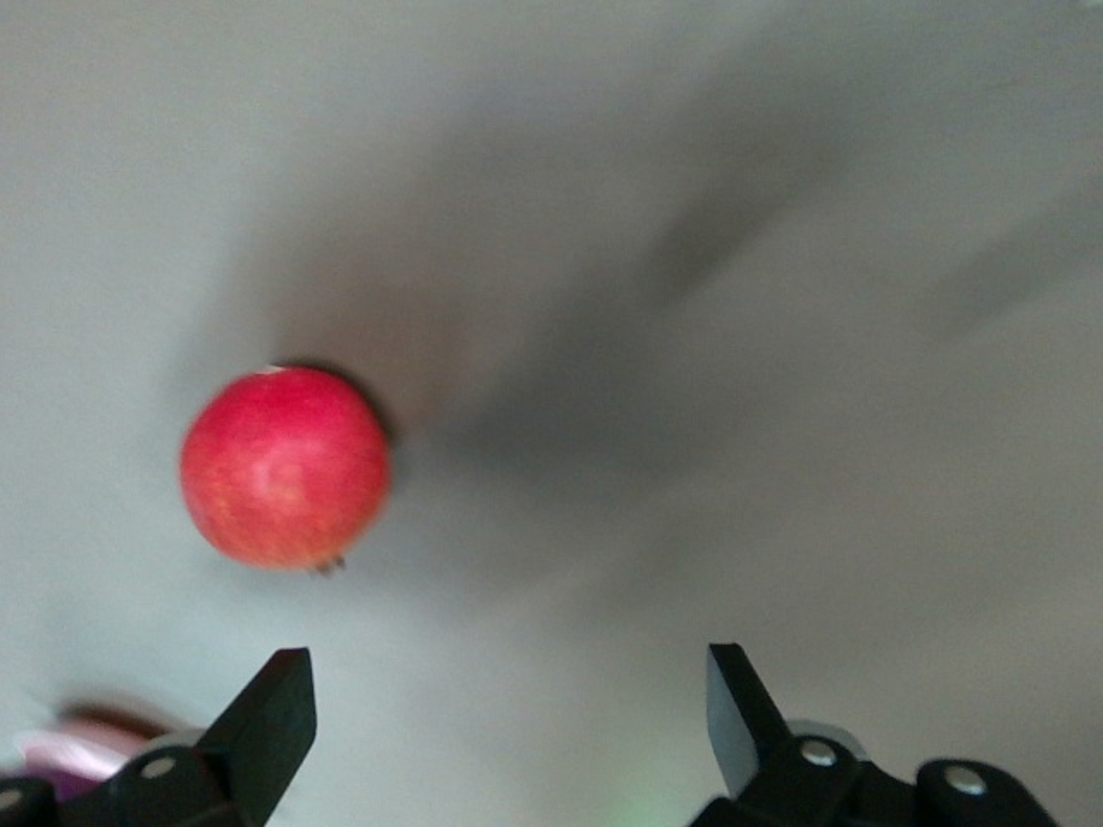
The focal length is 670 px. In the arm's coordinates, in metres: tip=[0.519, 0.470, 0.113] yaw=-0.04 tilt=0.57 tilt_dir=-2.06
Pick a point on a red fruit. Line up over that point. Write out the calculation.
Red fruit: pixel (285, 469)
Going straight down, the gripper lands at: (600, 413)
Gap right in the image: about -0.106 m
Gap up in the image: about -0.010 m
Image right, in the arm's axes = (cos(yaw), sin(yaw)) = (cos(-0.04), sin(-0.04)) = (0.999, -0.040)
Image up, in the arm's axes = (-sin(yaw), cos(yaw)) = (0.040, 0.999)
Move = gap right * image right + gap up * image up = -0.106 * (0.999, -0.040) + (-0.010) * (0.040, 0.999) = (-0.106, -0.006) m
New position = tip + move = (0.519, 0.470) + (-0.106, -0.006) = (0.413, 0.464) m
Distance to move = sqrt((-0.106)^2 + (-0.006)^2) = 0.106 m
Lined up before the move (within 0.02 m)? 0.106 >= 0.02, so no
